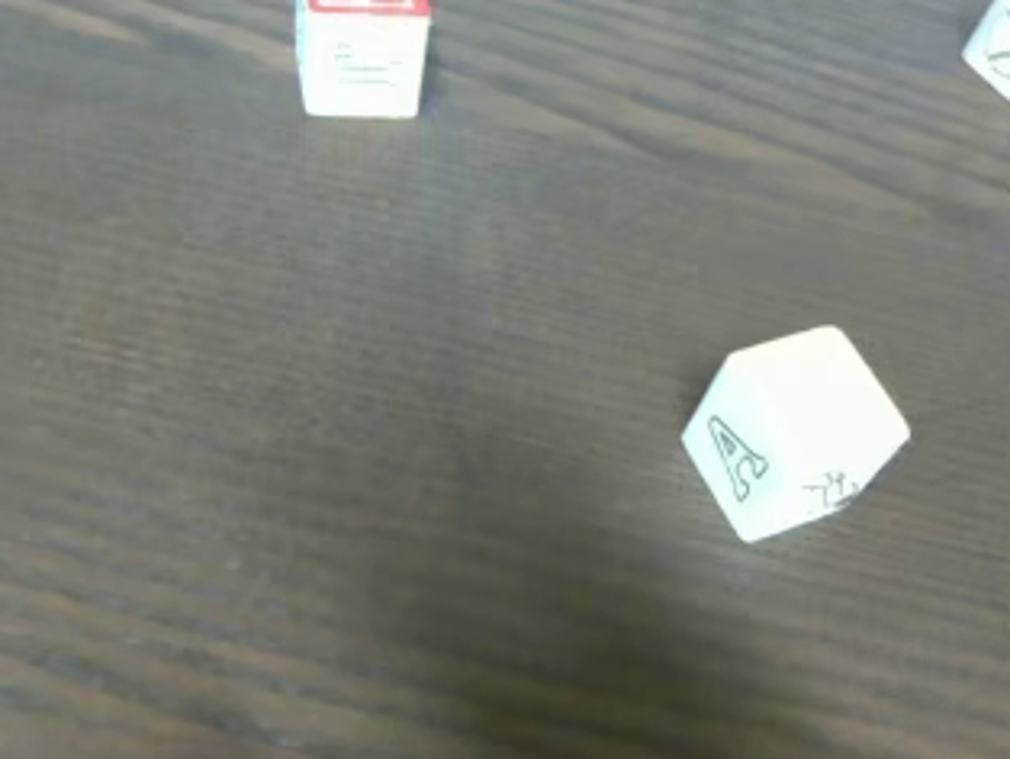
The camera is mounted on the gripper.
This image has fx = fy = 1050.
**Would the gripper, opening to 10 centimeters, be wide enough for the block at (796, 432)?**
Yes

**Tell me: right or left, which way does the block at (796, 432) have to move to be centred across the width of the photo?**
Left

